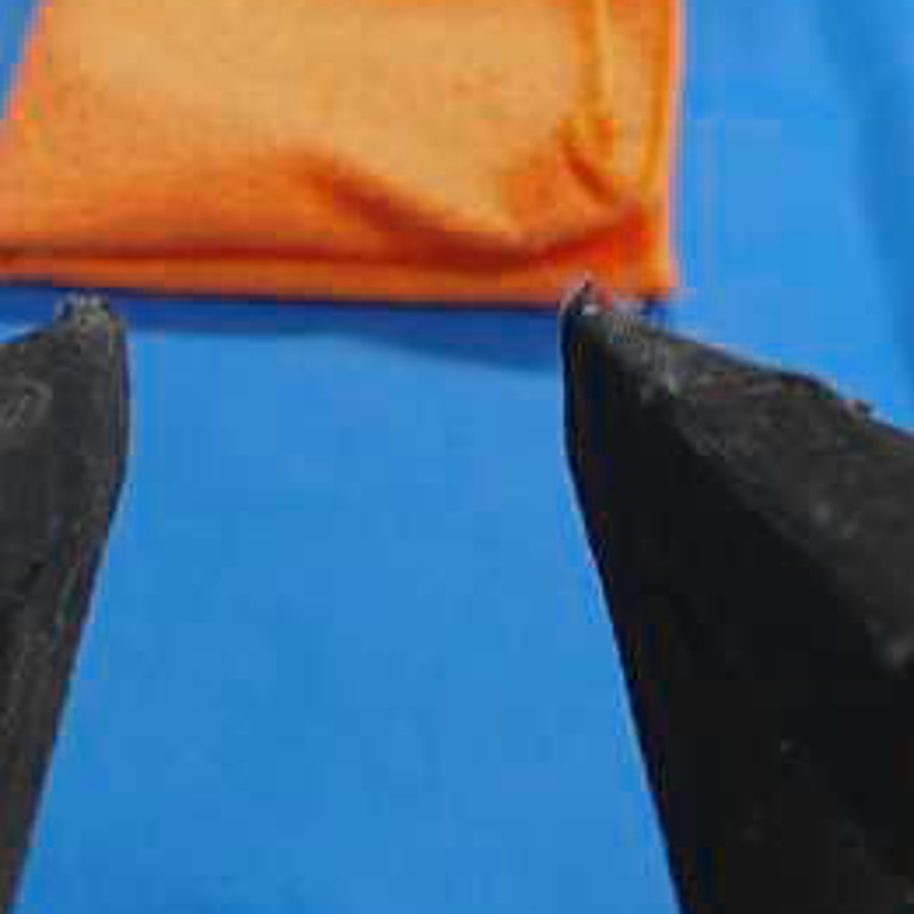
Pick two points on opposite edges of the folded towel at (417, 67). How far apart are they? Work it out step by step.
Physical size ≈ 14.5 cm
Endpoints: (26, 52), (677, 78)
Size in the image = √((677 − 26)² + (78 − 52)²) = 652 px
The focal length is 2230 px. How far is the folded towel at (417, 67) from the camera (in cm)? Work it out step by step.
Depth = focal length × physical size ÷ size in the image = 2230 × 14.5 ÷ 652 = 49.6 cm
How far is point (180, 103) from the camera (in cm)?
48.1
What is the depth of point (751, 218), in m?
0.482
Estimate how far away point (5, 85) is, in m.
0.521
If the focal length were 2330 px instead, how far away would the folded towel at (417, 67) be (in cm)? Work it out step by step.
Depth = focal length × physical size ÷ size in the image = 2330 × 14.5 ÷ 652 = 51.8 cm
